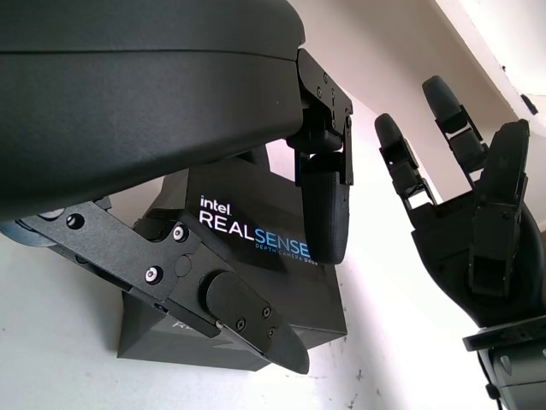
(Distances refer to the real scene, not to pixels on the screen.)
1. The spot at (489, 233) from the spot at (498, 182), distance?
~3.2 centimeters
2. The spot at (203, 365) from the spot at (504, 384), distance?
~17.8 centimeters
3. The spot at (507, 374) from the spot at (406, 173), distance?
~14.9 centimeters
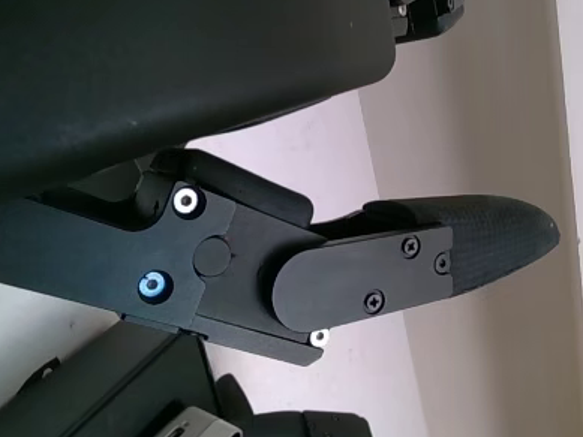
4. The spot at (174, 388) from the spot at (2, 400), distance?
~5.1 centimeters
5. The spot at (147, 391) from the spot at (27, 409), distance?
~3.4 centimeters
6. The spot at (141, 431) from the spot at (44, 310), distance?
~5.4 centimeters
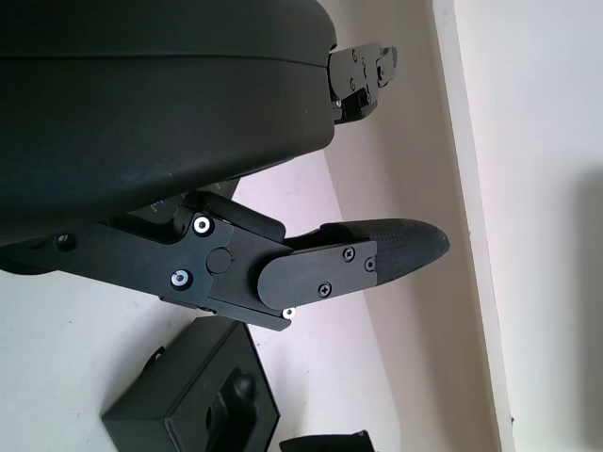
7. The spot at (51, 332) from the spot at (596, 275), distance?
~60.2 centimeters
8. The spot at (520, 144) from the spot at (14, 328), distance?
~49.5 centimeters
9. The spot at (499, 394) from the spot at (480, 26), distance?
~52.3 centimeters
